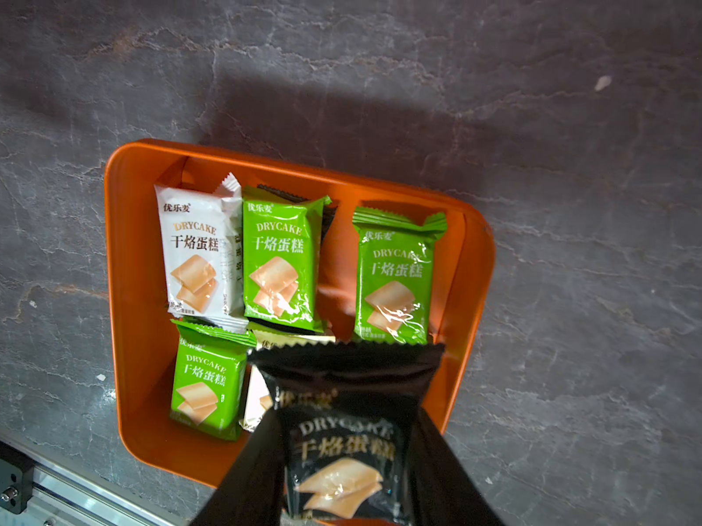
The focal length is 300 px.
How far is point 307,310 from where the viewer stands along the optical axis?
0.173 metres

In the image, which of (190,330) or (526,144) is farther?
(190,330)

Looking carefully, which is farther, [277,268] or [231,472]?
[277,268]

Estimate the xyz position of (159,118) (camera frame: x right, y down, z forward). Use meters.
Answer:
(-0.127, -0.089, 0.190)

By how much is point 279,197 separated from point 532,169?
0.144 metres

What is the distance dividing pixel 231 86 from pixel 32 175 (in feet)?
0.577

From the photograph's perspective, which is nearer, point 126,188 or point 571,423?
point 126,188

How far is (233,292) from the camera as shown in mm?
180

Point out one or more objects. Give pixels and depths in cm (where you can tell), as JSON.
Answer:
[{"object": "cookies", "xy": [276, 258], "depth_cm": 17.1}, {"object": "black packet", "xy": [345, 387]}]

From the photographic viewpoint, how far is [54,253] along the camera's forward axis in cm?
23.0

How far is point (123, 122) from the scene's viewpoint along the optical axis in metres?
0.194

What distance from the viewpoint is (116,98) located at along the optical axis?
190 millimetres

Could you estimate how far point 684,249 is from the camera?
0.546ft

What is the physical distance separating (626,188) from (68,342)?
41.9 centimetres

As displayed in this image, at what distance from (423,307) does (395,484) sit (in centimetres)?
9.3

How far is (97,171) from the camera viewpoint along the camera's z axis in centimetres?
20.6

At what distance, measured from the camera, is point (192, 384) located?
0.199 m

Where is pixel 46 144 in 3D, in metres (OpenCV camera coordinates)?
(-0.222, -0.080, 0.206)
